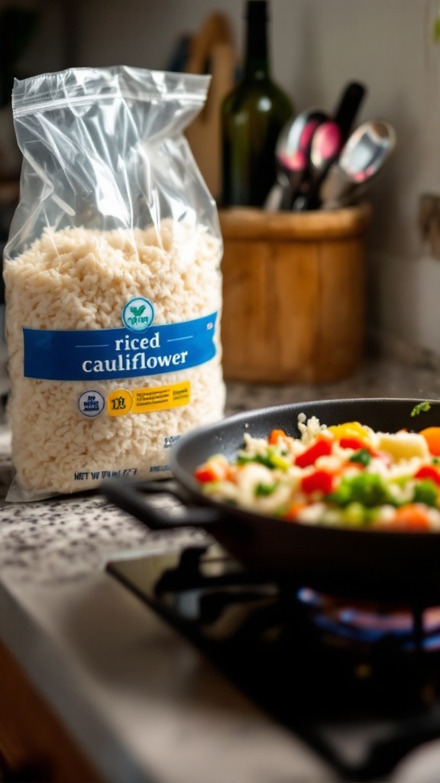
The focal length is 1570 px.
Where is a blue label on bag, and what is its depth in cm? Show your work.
Position in the image: (118, 352)
Opposite edges: (24, 359), (212, 342)
Span in the image = sqrt((212 - 24)^2 + (359 - 342)^2) = 189 px
Real span ≈ 14.5 cm
Depth = focal length * real span / span in the image = 1570 * 14.5 / 189 = 120.4 cm
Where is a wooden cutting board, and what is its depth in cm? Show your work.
Position in the image: (222, 82)
Opposite edges: (211, 193), (215, 13)
Span in the image = sqrt((215 - 211)^2 + (193 - 13)^2) = 180 px
Real span ≈ 21.2 cm
Depth = focal length * real span / span in the image = 1570 * 21.2 / 180 = 184.9 cm
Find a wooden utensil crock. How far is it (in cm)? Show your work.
Position in the image: (292, 294)
Opposite edges: (283, 382), (302, 213)
Span in the image = sqrt((302 - 283)^2 + (382 - 213)^2) = 170 px
Real span ≈ 17.0 cm
Depth = focal length * real span / span in the image = 1570 * 17.0 / 170 = 157.0 cm
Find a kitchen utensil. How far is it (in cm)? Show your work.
Position in the image: (328, 145)
Opposite edges: (301, 209), (357, 83)
Span in the image = sqrt((357 - 301)^2 + (209 - 83)^2) = 138 px
Real span ≈ 13.8 cm
Depth = focal length * real span / span in the image = 1570 * 13.8 / 138 = 157.0 cm
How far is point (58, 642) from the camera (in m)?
1.012
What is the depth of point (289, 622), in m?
1.005
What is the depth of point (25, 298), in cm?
120.9
